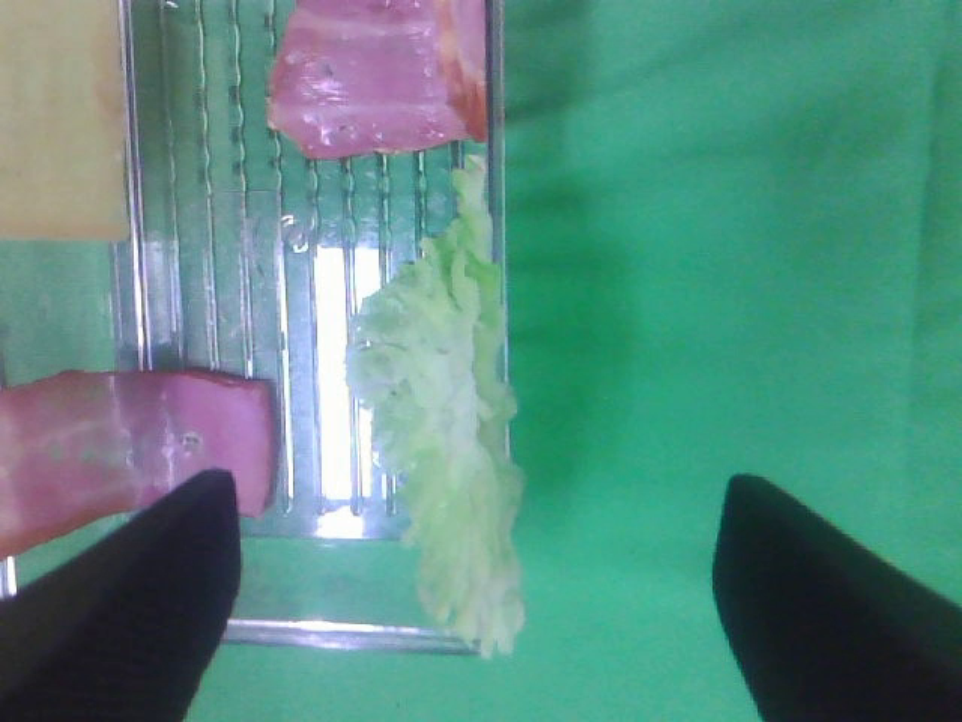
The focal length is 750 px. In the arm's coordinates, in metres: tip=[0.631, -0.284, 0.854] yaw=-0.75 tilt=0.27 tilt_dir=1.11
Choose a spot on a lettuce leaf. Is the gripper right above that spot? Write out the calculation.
Lettuce leaf: at (426, 345)
Going straight down, the gripper lands at: (499, 403)
Error right in the picture ≈ -0.022 m
Error up in the picture ≈ 0.016 m
Picture right, in the arm's axes = (cos(yaw), sin(yaw)) = (cos(-0.75), sin(-0.75)) = (0.732, -0.682)
Picture up, in the arm's axes = (-sin(yaw), cos(yaw)) = (0.682, 0.732)
Move = error right · picture right + error up · picture up = -0.022 · (0.732, -0.682) + 0.016 · (0.682, 0.732) = (-0.005, 0.027) m
Goal = tip + move = (0.631, -0.284) + (-0.005, 0.027) = (0.626, -0.257) m
Length of the move = √((-0.005)² + 0.027²) = 0.027 m
Lined up (within 0.02 m)? 0.027 ≥ 0.02, so no
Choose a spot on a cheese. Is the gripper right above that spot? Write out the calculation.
Cheese: at (62, 71)
Going straight down, the gripper lands at: (499, 403)
Error right in the picture ≈ -0.119 m
Error up in the picture ≈ 0.091 m
Picture right, in the arm's axes = (cos(yaw), sin(yaw)) = (cos(-0.75), sin(-0.75)) = (0.732, -0.682)
Picture up, in the arm's axes = (-sin(yaw), cos(yaw)) = (0.682, 0.732)
Move = error right · picture right + error up · picture up = -0.119 · (0.732, -0.682) + 0.091 · (0.682, 0.732) = (-0.025, 0.148) m
Goal = tip + move = (0.631, -0.284) + (-0.025, 0.148) = (0.606, -0.136) m
Length of the move = √((-0.025)² + 0.148²) = 0.150 m
Lined up (within 0.02 m)? 0.150 ≥ 0.02, so no
